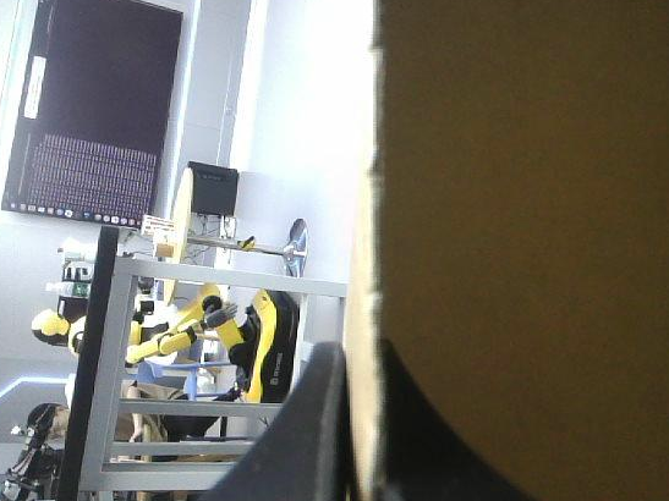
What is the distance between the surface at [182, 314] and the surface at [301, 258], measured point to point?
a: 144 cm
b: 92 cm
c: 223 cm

b

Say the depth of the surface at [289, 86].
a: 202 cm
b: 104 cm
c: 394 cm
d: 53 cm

c

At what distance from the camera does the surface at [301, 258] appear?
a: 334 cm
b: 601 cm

a

